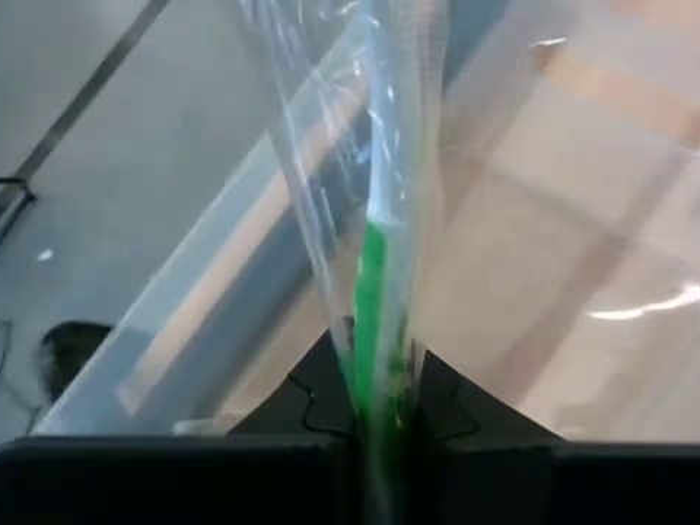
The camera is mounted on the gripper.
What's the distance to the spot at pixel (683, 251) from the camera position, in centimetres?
I'd say 17.3 centimetres.
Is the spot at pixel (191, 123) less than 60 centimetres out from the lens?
nope
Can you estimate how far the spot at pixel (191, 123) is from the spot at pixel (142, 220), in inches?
Just about 12.5 inches.
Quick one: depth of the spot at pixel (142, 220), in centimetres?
That's 128.5 centimetres.
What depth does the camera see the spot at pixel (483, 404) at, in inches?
2.7 inches.
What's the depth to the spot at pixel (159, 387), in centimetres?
The camera is 17.5 centimetres from the spot at pixel (159, 387).
